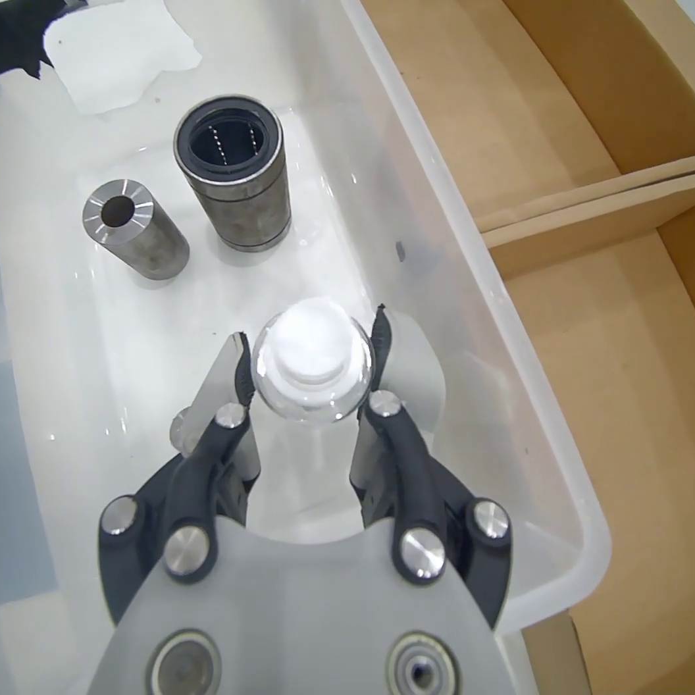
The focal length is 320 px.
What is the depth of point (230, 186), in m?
0.141
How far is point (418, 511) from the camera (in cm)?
6.4
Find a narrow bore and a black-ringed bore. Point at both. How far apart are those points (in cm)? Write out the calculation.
Narrow bore: at (118, 212), depth ≈ 16.6 cm
Black-ringed bore: at (240, 189), depth ≈ 14.5 cm
Gap across the image ≈ 7.1 cm
Depth gap = 16.6 - 14.5 = 2.1 cm
Total distance = √(gap across the image² + depth gap²) = √(7.1² + 2.1²) = 7.4 cm
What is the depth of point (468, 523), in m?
0.067
